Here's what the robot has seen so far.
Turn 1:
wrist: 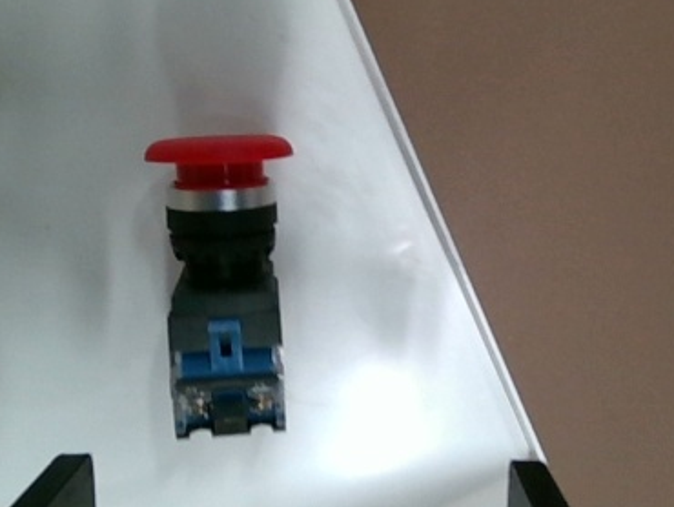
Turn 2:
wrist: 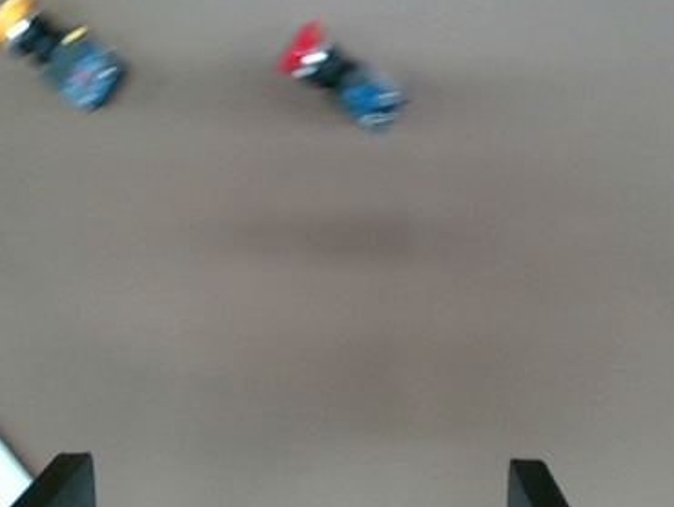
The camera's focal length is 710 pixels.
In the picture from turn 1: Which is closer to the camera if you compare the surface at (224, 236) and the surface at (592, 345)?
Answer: the surface at (224, 236)
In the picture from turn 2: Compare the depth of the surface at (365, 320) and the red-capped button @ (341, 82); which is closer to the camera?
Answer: Going with the red-capped button @ (341, 82).
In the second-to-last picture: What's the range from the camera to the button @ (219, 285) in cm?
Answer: I'd estimate 18.8 centimetres.
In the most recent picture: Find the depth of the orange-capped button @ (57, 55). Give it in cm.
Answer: About 44.4 centimetres.
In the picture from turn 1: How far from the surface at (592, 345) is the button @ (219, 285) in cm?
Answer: About 25.8 centimetres.
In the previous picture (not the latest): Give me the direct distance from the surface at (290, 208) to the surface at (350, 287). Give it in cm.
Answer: Looks like 4.2 centimetres.
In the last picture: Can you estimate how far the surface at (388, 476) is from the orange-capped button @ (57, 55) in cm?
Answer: Looks like 41.0 centimetres.
